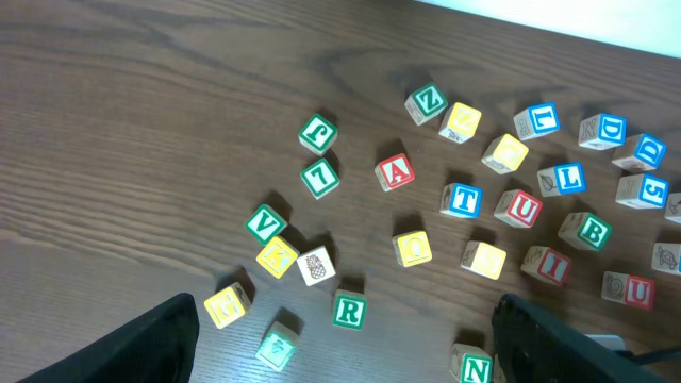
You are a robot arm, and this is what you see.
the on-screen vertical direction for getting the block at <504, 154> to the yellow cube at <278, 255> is down
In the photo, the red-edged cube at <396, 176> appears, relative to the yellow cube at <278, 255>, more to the right.
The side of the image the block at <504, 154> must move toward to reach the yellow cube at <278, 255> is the left.
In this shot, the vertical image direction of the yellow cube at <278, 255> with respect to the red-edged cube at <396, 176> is down.
